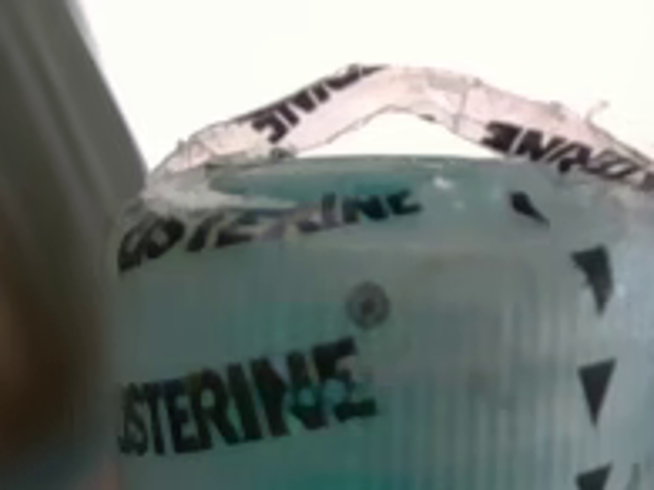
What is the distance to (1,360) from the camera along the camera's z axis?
0.562 m

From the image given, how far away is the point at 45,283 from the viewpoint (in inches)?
23.21

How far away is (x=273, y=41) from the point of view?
0.567 m

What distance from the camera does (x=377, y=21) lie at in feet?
1.782

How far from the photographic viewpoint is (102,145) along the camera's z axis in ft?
1.835

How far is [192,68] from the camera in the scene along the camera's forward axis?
58.6 cm
